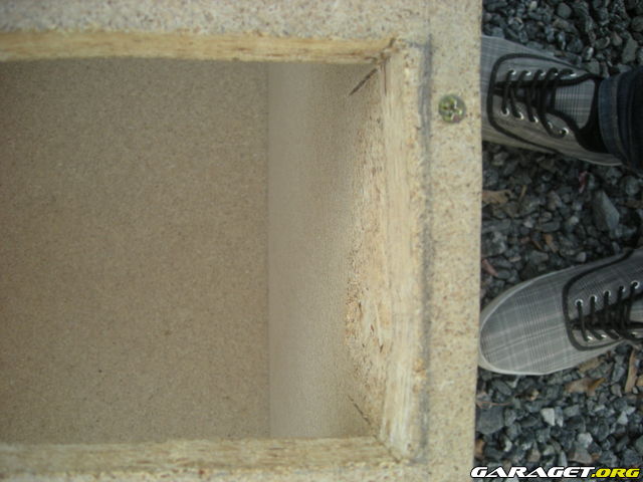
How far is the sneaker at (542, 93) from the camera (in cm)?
70.3
